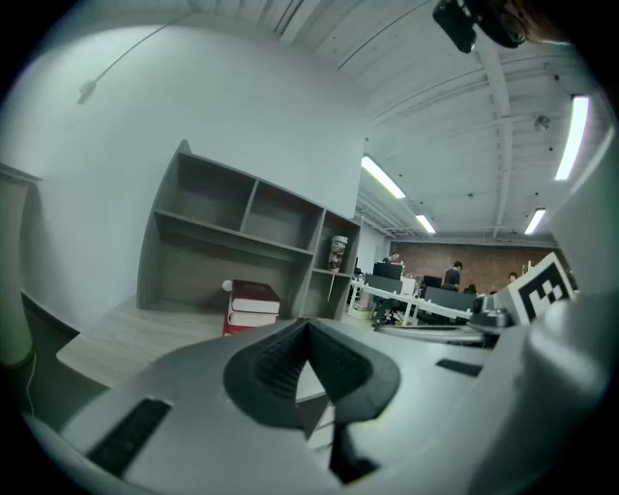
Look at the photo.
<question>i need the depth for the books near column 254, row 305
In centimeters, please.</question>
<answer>Depth: 42.9 cm.</answer>
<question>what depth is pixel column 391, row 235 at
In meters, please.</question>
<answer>Looks like 4.746 m.</answer>
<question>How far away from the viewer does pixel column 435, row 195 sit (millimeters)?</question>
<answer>2452 mm or so.</answer>
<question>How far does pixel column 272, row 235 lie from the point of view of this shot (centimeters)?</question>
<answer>That's 66.1 cm.</answer>
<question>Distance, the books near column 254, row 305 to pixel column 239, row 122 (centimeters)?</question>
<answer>I get 82.6 cm.</answer>
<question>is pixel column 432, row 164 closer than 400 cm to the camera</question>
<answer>Yes.</answer>
